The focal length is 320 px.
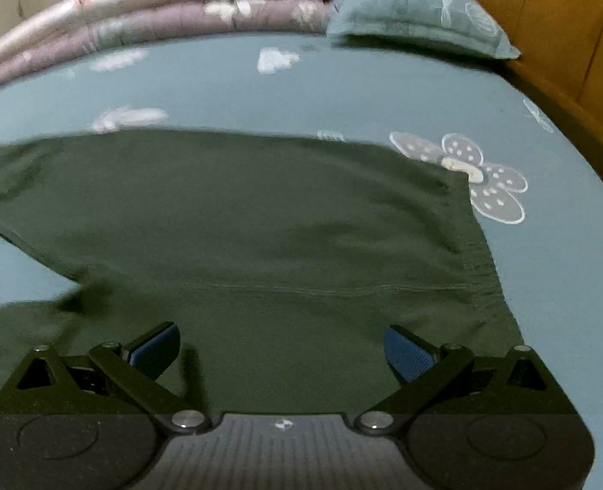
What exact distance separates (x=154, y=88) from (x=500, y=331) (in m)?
0.504

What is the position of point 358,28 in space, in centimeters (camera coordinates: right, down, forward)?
(11.9, -43.3, 52.6)

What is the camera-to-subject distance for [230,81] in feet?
1.339

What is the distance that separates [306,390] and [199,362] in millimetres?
56

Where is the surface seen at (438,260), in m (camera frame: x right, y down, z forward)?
(0.087, 0.009, 0.191)

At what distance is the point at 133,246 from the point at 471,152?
0.342 m

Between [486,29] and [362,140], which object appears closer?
[362,140]

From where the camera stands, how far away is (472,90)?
45.6cm

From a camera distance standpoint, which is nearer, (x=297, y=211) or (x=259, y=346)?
(x=259, y=346)

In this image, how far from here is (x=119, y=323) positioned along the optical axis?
0.160 meters

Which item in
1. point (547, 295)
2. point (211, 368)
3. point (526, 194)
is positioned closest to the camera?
point (211, 368)

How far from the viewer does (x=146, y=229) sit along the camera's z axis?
20.9 centimetres

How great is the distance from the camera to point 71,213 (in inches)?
8.71

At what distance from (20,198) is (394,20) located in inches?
27.15

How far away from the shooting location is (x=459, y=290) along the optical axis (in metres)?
0.176

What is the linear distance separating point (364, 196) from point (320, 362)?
13.1 centimetres

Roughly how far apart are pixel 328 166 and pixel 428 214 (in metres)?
0.092

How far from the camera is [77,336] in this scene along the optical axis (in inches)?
6.01

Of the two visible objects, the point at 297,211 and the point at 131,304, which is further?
the point at 297,211

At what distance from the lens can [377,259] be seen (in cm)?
19.3

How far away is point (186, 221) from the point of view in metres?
0.216

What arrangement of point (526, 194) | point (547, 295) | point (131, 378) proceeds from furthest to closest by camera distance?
point (526, 194), point (547, 295), point (131, 378)

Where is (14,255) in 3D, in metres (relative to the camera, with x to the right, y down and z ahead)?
(-0.250, 0.007, 0.195)
